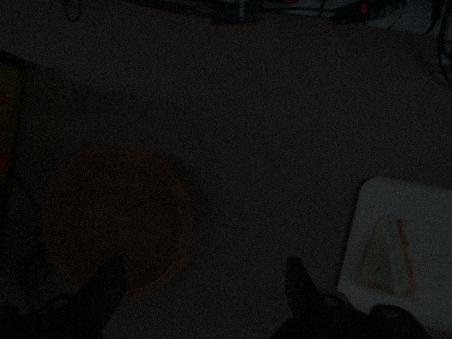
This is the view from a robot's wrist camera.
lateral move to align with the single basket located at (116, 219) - 0.21 m to the left
